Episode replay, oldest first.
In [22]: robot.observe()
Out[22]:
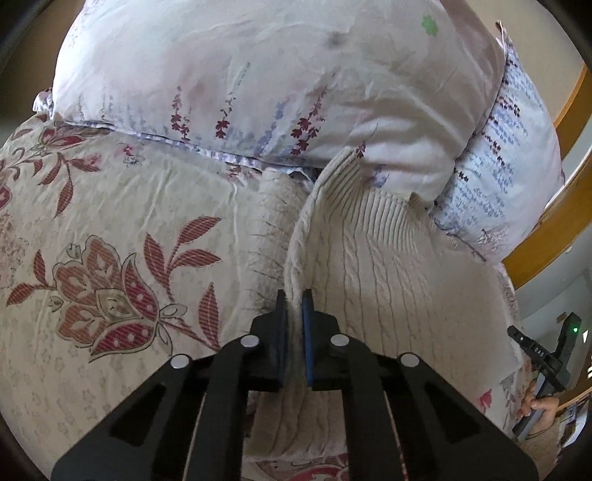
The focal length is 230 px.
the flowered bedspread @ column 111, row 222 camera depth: 118 millimetres.
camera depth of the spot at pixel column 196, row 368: 66 millimetres.
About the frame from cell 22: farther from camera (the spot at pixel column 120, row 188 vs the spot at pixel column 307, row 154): The spot at pixel column 307, row 154.
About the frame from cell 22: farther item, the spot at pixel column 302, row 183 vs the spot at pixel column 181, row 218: The spot at pixel column 302, row 183.
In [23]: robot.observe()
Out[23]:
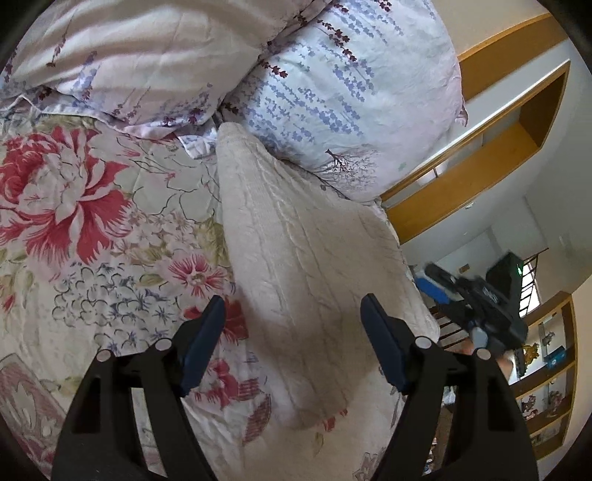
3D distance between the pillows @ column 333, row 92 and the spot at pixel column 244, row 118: 111 millimetres.
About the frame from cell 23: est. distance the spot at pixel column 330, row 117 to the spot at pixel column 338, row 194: 185 millimetres.
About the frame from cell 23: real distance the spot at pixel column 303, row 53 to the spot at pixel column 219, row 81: 104 millimetres.
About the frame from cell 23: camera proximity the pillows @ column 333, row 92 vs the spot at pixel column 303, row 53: The spot at pixel column 303, row 53.
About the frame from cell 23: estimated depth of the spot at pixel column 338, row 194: 425 millimetres.
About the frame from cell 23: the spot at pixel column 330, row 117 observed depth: 257 millimetres.
